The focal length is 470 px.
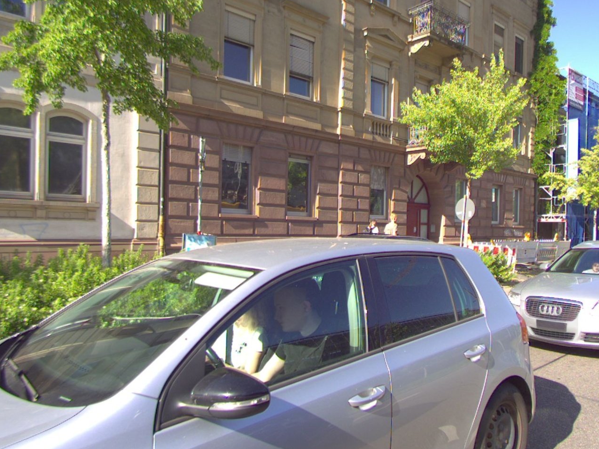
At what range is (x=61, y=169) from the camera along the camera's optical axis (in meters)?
10.8

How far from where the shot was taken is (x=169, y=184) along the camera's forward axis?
39.5 feet

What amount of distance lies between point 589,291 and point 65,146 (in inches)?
417

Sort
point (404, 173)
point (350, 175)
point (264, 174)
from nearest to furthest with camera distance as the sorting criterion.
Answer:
point (264, 174) < point (350, 175) < point (404, 173)

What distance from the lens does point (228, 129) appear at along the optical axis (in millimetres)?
13080

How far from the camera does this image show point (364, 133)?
53.9 ft

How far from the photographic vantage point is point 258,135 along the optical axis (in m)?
13.7

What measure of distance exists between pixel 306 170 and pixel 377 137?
128 inches

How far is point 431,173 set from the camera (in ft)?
63.0

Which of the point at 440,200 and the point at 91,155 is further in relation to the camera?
the point at 440,200

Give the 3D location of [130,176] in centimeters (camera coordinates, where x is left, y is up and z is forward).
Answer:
(408, 114, 1159)

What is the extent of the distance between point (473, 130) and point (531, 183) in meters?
13.6

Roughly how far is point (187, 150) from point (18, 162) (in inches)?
147

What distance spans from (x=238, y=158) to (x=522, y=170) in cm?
1650

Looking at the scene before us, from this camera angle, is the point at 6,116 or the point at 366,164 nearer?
the point at 6,116

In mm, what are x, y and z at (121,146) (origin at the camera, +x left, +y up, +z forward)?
(4246, 1795, 11445)

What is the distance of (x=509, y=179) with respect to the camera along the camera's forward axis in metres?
23.0

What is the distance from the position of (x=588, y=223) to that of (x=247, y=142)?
24243mm

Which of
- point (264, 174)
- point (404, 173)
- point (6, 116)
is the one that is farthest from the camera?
point (404, 173)

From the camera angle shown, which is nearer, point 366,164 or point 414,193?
point 366,164

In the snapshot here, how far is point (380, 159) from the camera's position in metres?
16.9

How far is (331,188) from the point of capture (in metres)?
15.5

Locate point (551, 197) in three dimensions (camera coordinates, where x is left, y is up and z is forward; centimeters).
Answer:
(-1404, 147, 2559)
